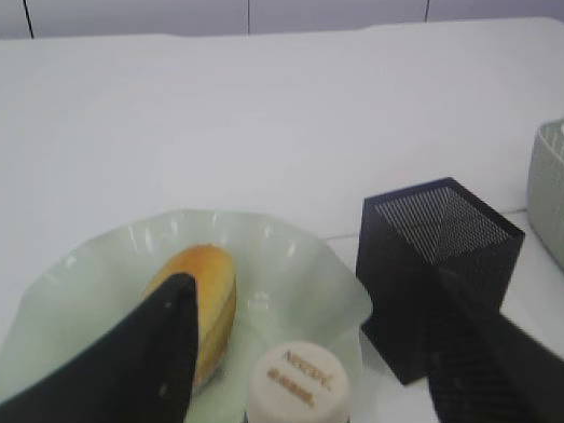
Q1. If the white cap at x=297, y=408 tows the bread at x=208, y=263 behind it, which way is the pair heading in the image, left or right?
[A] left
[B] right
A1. B

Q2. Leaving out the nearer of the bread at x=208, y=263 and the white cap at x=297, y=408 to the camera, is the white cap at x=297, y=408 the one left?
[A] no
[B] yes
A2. A

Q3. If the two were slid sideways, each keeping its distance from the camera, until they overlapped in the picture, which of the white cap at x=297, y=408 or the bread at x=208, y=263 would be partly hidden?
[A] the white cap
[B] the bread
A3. B

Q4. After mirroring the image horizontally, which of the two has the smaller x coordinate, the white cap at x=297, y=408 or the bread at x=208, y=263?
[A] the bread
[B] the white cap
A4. B

